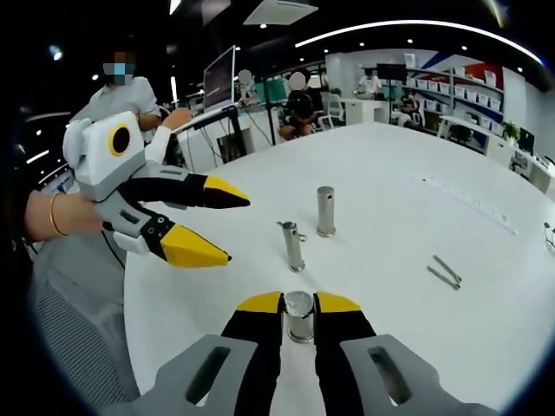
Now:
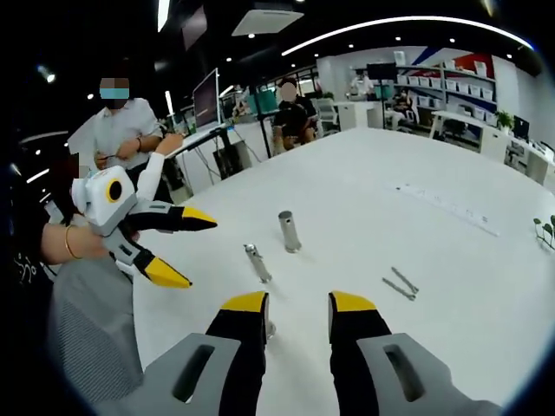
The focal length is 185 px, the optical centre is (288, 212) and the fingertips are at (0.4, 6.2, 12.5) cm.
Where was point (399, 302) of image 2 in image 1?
[444, 291]
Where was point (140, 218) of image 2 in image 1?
[145, 185]
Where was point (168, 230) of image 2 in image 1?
[181, 205]
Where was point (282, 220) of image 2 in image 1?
[321, 196]
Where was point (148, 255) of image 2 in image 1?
[164, 222]
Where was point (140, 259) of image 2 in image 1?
[152, 228]
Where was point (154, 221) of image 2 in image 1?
[165, 190]
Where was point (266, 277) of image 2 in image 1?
[299, 265]
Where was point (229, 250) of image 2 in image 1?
[253, 235]
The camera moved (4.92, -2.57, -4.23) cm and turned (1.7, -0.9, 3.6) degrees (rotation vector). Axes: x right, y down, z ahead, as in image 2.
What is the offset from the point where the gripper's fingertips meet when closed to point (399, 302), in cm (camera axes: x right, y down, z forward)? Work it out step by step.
In image 1: (444, 291)
Lens distortion: too large to triangulate
Depth ~ 17.1 cm
Right of the camera ~ 13.3 cm
Down from the camera ~ 10.8 cm
Offset = (right, down, depth) - fingertips = (13.3, 10.8, 17.1) - (0.4, 6.2, 12.5) = (12.9, 4.6, 4.6) cm
Between the fingers? no
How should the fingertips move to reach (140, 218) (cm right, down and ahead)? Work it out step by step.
In image 1: (145, 185)
Lens distortion: too large to triangulate
Depth ~ 18.1 cm
Right of the camera ~ -19.1 cm
Down from the camera ~ 0.9 cm
Offset = (right, down, depth) - fingertips = (-19.1, 0.9, 18.1) - (0.4, 6.2, 12.5) = (-19.5, -5.3, 5.6) cm
Between the fingers? no
